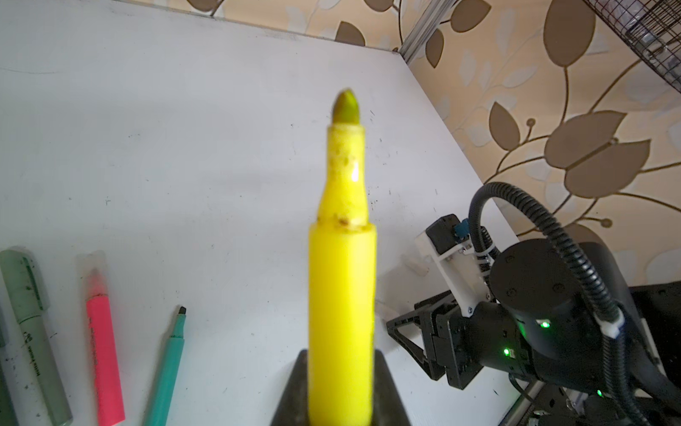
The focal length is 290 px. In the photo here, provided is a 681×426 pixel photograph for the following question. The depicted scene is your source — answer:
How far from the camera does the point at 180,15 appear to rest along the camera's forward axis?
450 millimetres

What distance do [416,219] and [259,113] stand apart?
30.0cm

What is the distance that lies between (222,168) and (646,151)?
68.2 centimetres

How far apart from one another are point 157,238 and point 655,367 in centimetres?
40.1

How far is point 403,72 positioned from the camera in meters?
0.713

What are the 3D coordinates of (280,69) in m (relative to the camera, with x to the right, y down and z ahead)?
(-0.107, -0.240, 0.502)

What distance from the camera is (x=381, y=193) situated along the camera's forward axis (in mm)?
473

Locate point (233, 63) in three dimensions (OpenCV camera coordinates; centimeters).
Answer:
(-17.3, -22.6, 45.5)

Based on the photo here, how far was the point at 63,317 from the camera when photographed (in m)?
0.235

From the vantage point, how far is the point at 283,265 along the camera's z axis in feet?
1.115

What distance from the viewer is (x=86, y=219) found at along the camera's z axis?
27.1 cm

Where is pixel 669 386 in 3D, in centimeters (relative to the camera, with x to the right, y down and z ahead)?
(20.1, 9.8, 17.5)

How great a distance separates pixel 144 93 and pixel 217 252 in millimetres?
222

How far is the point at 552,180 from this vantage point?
59.5 cm

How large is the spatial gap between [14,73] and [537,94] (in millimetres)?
821

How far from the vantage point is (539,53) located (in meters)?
0.573

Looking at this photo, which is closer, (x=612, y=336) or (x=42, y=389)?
(x=612, y=336)

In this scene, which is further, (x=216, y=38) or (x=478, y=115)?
(x=478, y=115)

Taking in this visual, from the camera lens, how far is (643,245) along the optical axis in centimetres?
50.3

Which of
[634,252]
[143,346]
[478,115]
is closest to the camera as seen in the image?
[143,346]

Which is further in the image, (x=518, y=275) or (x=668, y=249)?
(x=668, y=249)

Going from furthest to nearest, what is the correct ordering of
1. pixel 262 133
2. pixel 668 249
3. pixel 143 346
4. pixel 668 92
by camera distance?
pixel 668 249 > pixel 668 92 > pixel 262 133 > pixel 143 346

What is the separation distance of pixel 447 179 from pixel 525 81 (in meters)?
0.267
